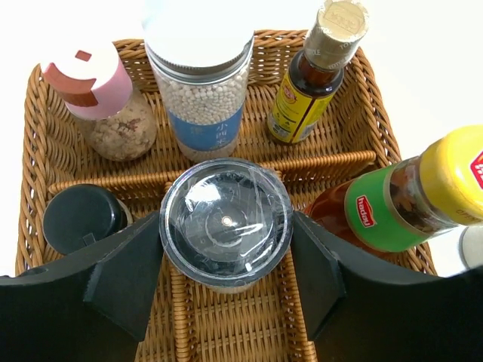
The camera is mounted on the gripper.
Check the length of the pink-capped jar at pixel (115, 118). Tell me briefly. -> Around 0.107 m long.
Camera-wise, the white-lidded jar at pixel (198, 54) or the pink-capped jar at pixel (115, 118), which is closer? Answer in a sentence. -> The white-lidded jar sits closer.
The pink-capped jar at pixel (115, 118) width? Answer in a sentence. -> I'd say 0.049 m.
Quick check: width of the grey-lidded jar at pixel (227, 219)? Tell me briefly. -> Approximately 0.060 m.
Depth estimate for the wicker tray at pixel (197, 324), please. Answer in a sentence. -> I'd say 0.243 m.
